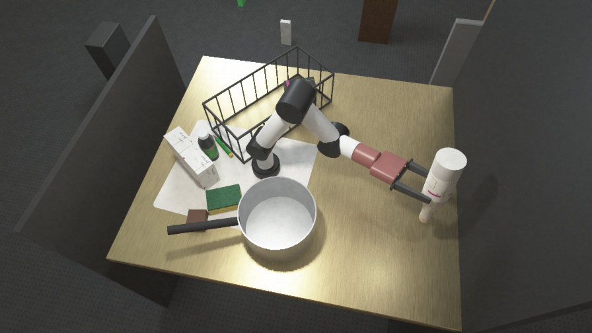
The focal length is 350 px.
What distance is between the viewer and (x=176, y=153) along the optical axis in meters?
1.044

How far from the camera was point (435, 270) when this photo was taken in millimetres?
915

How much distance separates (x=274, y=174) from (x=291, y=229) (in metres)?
0.176

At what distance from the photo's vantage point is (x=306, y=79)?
114.8 centimetres

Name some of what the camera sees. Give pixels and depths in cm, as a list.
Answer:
- marker [223,147]: 111.3 cm
- pot [269,219]: 99.3 cm
- bottle [441,180]: 72.9 cm
- sponge [223,199]: 98.9 cm

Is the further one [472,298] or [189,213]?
[189,213]

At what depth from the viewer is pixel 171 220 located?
1002 mm

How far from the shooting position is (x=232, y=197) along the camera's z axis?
3.251 feet

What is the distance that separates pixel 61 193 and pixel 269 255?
583mm

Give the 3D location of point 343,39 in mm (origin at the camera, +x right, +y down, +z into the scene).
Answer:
(372, -988, 2735)

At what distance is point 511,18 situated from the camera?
0.846m

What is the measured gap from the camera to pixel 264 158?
955mm

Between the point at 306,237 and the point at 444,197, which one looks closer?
the point at 444,197

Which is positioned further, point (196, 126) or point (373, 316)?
point (373, 316)

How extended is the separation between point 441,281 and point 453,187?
0.966 ft

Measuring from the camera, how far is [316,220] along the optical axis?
3.258ft

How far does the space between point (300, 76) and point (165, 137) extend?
0.522m

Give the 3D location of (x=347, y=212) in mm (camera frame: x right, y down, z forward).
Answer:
(148, 131, 1004)
